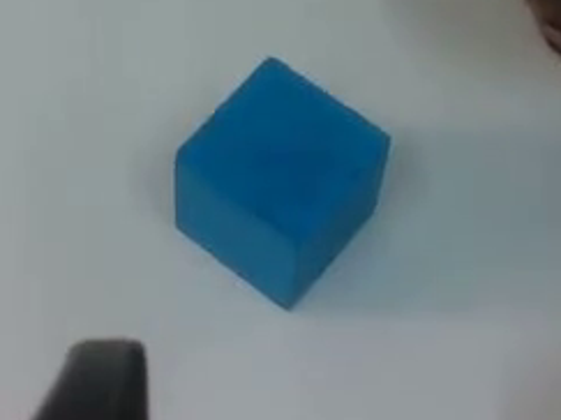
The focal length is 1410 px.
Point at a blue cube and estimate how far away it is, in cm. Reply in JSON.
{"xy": [285, 181], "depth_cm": 43.1}
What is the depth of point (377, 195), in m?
0.468
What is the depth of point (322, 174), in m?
0.432
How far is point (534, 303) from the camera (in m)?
0.460
